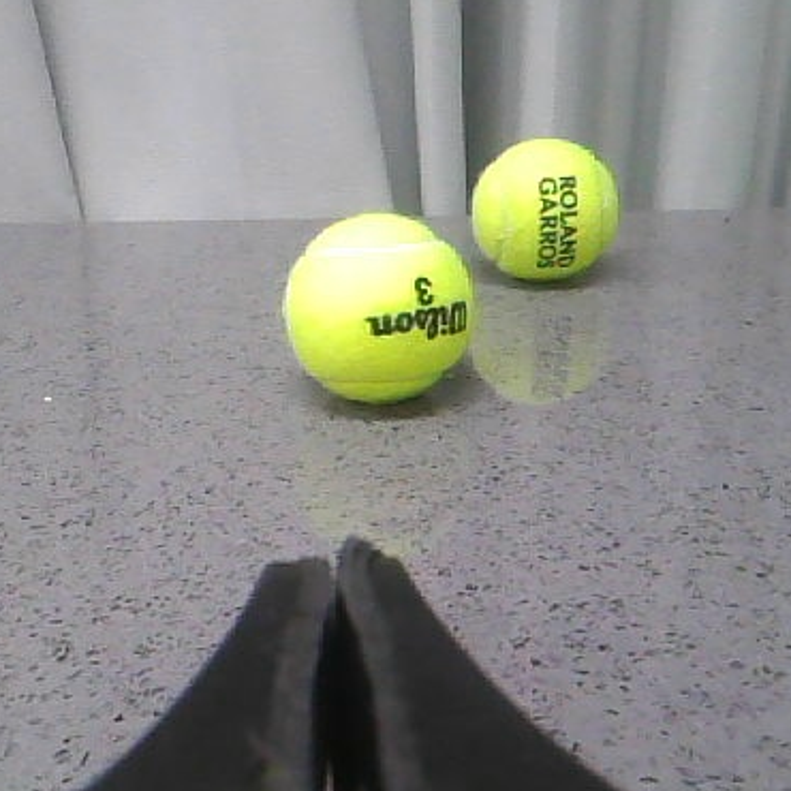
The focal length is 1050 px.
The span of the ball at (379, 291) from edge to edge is 6.5cm.
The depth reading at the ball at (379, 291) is 34.6cm.
